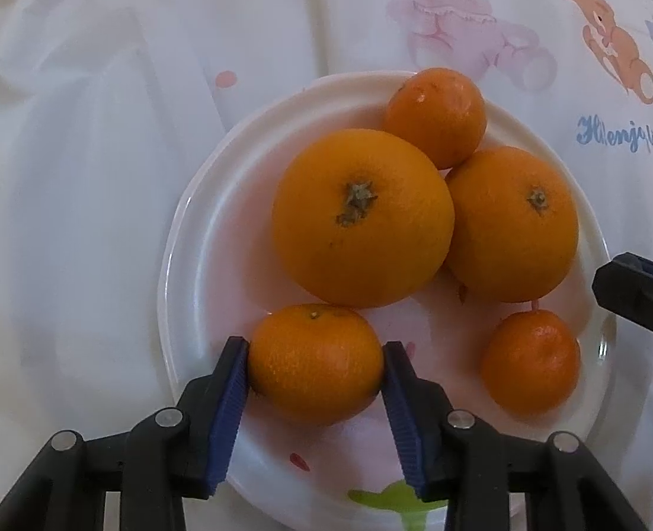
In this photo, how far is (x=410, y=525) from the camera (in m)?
0.110

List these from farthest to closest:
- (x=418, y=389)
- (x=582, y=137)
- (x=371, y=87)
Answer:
1. (x=582, y=137)
2. (x=371, y=87)
3. (x=418, y=389)

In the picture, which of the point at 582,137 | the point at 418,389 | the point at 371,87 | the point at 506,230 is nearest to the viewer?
the point at 418,389

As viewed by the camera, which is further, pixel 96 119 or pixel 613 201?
pixel 613 201

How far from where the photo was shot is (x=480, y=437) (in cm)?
7.1

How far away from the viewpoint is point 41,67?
0.392ft

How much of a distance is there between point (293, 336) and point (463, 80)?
0.114 metres

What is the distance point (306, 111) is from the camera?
0.139 meters

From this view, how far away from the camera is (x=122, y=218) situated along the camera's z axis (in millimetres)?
128

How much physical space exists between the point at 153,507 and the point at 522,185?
0.138m

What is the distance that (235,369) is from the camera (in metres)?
0.099

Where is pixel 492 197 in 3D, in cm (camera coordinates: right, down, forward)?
(5.8, -2.3, 11.6)

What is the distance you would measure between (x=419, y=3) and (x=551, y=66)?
0.312 ft

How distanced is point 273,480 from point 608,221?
211mm

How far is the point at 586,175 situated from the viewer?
6.47 inches

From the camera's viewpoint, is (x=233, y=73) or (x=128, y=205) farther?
(x=233, y=73)

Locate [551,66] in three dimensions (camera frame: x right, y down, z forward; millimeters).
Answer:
(148, -128, 178)

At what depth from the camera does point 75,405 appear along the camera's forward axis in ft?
0.353

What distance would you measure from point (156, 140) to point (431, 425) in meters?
0.145

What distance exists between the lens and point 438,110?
12.1 centimetres

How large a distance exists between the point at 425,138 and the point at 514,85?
104 millimetres

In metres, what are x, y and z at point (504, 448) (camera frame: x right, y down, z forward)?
(0.040, 0.040, 0.066)

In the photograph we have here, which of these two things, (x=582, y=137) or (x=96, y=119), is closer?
(x=96, y=119)
